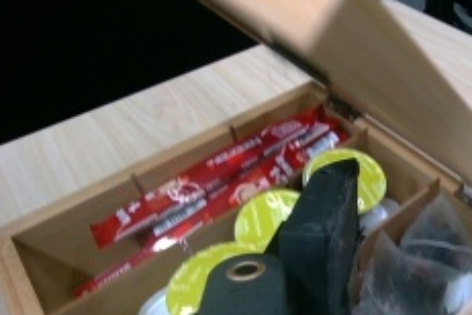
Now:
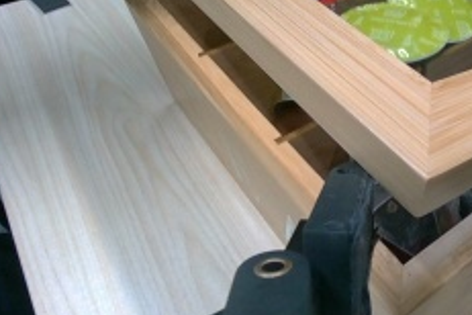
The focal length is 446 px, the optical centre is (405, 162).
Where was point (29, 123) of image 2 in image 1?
out of view
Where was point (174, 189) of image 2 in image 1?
out of view
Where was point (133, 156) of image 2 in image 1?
out of view
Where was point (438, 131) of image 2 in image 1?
out of view
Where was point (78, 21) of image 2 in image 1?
out of view
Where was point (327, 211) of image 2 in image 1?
on the gripper
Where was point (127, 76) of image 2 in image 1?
hidden
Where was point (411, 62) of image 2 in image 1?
out of view
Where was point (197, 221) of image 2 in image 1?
out of view
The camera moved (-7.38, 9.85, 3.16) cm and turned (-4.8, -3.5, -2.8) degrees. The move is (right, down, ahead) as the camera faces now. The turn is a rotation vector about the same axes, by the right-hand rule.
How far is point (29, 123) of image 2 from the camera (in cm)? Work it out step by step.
Match in image 1: out of view, so can't triangulate
Depth ≈ 27.3 cm
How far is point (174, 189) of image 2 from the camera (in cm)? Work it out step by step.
Match in image 1: out of view, so can't triangulate
Depth ≈ 24.1 cm
